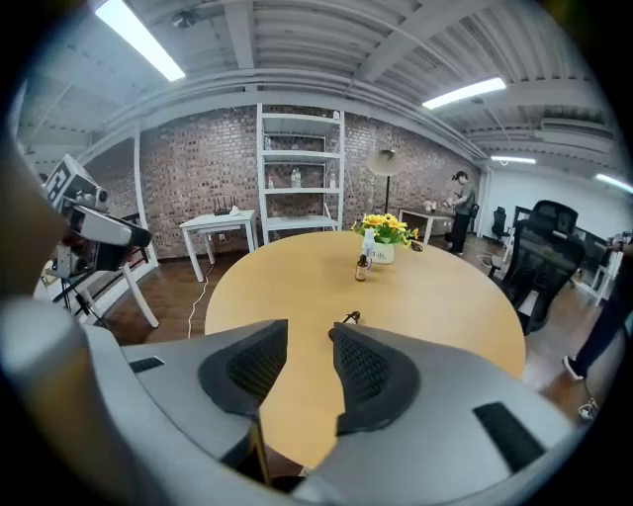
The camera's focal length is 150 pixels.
What's the distance from my viewpoint to the surface at [376, 178]?
about 2.5 m
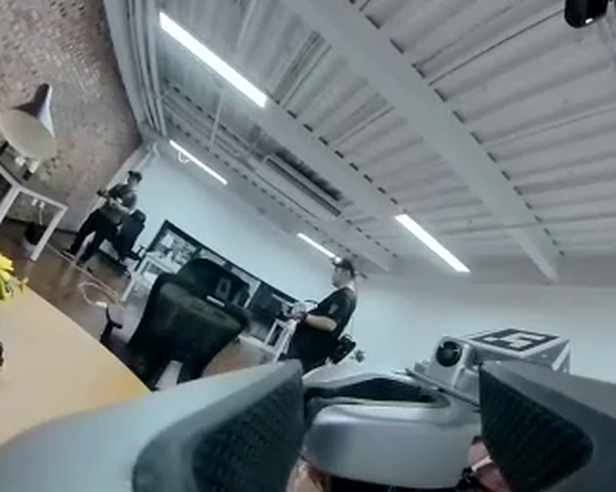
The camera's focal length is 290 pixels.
What's the distance from my viewpoint to the surface at [613, 120]?
about 1.1 m
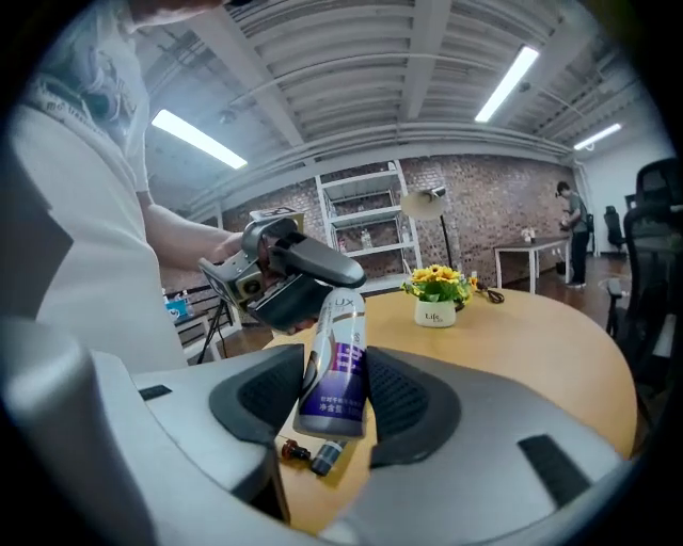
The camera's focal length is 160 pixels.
What's the distance from my viewpoint to the surface at [355, 193]?
about 2.2 m
